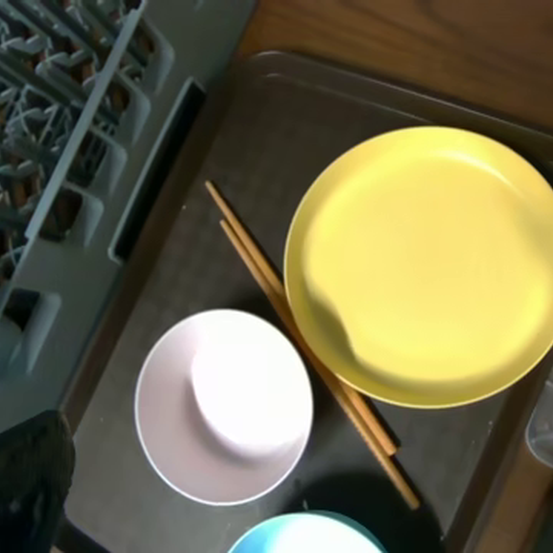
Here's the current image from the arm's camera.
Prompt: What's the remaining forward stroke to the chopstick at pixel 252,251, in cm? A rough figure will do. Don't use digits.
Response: Twenty-eight centimetres.

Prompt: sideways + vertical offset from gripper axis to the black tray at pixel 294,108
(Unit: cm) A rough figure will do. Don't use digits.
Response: Two centimetres left and three centimetres up.

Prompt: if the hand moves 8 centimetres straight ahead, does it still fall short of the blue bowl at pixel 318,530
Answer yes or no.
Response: Yes.

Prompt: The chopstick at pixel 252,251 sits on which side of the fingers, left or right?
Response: Left.

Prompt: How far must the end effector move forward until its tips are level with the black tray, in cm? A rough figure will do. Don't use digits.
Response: Thirty-three centimetres.

